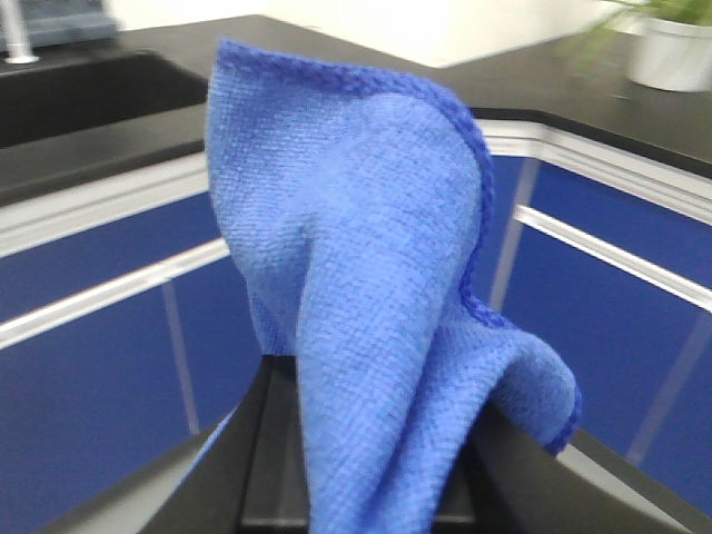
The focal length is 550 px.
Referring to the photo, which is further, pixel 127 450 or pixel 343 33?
pixel 343 33

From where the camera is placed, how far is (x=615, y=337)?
1091mm

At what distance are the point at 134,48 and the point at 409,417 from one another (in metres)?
1.347

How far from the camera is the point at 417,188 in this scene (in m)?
0.095

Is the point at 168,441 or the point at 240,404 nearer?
the point at 240,404

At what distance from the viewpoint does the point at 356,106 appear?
0.339 ft

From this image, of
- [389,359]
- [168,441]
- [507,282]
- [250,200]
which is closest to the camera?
[389,359]

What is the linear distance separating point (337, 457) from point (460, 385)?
0.077 ft

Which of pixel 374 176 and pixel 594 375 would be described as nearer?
pixel 374 176

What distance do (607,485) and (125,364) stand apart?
1029mm

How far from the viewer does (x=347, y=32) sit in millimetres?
1365

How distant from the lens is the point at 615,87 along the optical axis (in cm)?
112.4

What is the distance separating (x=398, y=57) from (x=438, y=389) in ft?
4.125

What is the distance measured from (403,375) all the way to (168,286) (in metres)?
0.942

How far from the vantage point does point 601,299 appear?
1.085m

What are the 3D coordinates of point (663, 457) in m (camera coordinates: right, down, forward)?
(0.616, 0.418, 1.114)

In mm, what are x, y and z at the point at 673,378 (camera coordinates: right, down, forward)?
(589, 241, 1032)

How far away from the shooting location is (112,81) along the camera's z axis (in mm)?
1206

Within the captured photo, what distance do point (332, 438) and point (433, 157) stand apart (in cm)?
5.1

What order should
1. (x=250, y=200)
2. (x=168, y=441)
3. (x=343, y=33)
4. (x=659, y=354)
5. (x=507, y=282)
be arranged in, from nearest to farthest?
1. (x=250, y=200)
2. (x=659, y=354)
3. (x=168, y=441)
4. (x=507, y=282)
5. (x=343, y=33)

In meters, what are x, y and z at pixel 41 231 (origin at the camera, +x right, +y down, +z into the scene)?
(-0.433, -0.023, 0.772)

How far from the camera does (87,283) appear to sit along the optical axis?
85.7cm

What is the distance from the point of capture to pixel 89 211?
0.804 m
